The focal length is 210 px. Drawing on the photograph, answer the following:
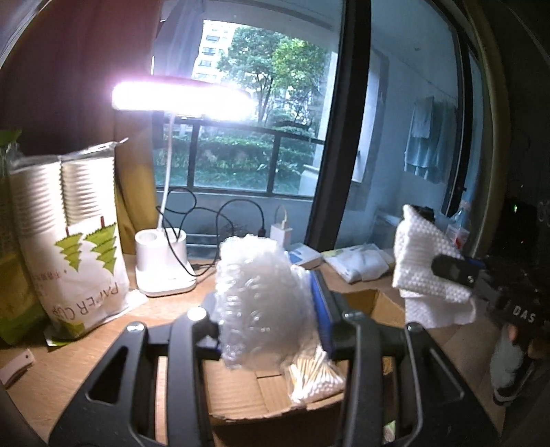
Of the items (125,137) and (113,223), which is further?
(125,137)

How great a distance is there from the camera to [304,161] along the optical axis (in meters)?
0.56

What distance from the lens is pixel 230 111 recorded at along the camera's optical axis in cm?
22.1

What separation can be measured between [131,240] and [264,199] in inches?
13.61

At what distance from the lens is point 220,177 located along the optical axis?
503 mm

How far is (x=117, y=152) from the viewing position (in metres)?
0.26

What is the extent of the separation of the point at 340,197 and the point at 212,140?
1.187 feet

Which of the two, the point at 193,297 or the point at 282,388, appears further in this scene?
the point at 193,297

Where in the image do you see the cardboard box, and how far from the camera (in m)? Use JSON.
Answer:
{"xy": [240, 392], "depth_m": 0.165}

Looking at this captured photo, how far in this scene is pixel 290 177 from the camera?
56.4cm

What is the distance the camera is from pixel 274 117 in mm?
486

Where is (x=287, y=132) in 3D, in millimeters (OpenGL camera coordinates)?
(39, 231, -512)

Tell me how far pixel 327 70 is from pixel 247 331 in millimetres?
626

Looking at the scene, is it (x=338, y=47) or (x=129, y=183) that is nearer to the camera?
(x=129, y=183)

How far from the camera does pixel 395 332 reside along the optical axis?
0.219ft

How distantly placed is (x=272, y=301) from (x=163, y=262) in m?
0.30

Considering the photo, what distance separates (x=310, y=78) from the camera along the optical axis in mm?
461

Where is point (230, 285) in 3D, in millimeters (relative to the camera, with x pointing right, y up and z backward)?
(-14, -21, -67)

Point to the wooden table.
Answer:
[68,364]
